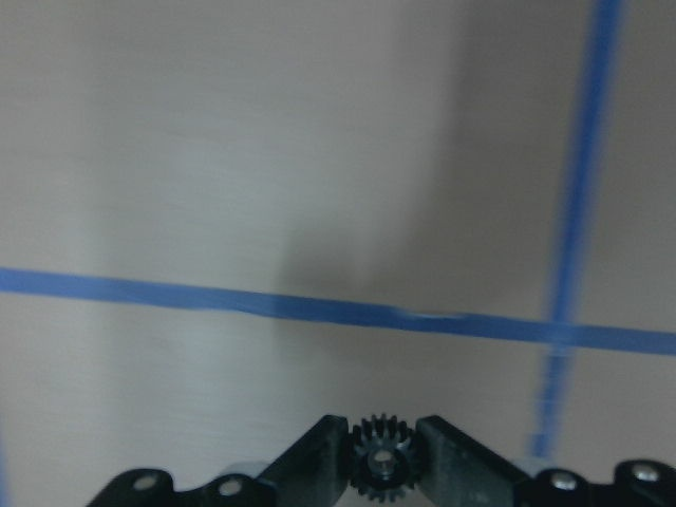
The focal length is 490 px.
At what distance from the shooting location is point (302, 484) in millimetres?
113

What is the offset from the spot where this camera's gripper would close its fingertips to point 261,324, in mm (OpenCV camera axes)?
(-45, -29, 40)

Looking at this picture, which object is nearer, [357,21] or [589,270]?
[357,21]

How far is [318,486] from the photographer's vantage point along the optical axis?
0.357 feet

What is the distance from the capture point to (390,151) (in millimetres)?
182

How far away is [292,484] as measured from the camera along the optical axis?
4.24 inches

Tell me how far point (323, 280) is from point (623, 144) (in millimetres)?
124

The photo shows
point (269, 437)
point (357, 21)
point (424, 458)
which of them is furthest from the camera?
point (269, 437)

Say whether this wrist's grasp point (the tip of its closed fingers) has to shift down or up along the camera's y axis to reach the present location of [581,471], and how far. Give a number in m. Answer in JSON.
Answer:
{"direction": "down", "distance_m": 0.039}

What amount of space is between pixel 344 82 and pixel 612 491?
14.5cm

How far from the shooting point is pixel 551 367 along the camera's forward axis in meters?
0.205

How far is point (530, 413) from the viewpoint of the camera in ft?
0.692

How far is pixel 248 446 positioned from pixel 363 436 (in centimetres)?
9.7

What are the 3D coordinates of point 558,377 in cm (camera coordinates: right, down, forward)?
(9.2, 5.2, 20.6)

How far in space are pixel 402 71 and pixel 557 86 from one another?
0.056 metres

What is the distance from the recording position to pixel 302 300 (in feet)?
0.649

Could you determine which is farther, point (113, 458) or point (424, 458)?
point (113, 458)

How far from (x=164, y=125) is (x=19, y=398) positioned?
13.5cm

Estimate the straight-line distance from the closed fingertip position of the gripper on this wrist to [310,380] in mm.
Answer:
54

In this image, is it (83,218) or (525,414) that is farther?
(525,414)

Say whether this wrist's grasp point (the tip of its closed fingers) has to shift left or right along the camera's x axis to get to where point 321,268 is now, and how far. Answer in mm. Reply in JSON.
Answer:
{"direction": "left", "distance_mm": 20}

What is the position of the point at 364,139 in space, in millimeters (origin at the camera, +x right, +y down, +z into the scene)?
(9, -43, 181)

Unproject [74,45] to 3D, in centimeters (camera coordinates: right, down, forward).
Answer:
(-9.5, -7.4, 17.3)

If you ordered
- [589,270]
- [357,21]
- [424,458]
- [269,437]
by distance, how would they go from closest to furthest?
[424,458] < [357,21] < [589,270] < [269,437]

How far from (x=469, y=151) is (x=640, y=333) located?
105 mm

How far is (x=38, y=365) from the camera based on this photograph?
0.206 metres

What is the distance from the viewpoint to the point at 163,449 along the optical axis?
21.6 cm
